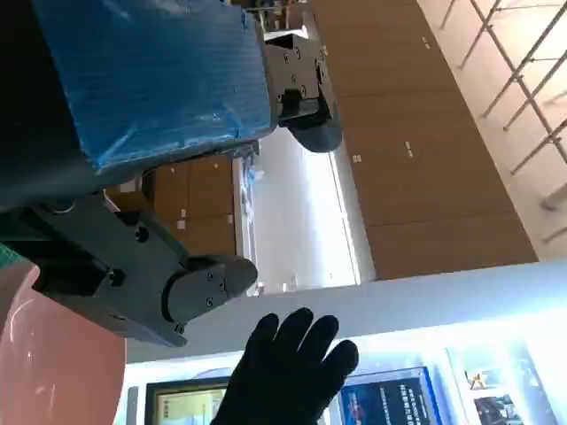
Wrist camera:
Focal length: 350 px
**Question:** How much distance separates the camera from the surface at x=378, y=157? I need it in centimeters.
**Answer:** approximately 202.0 cm

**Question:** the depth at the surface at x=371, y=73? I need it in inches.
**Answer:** approximately 91.6 in

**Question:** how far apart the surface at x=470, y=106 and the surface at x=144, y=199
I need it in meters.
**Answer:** approximately 2.405 m

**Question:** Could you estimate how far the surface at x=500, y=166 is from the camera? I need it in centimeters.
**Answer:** approximately 237.9 cm

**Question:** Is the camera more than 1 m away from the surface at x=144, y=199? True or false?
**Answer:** true

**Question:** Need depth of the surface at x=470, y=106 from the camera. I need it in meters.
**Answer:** approximately 2.608 m

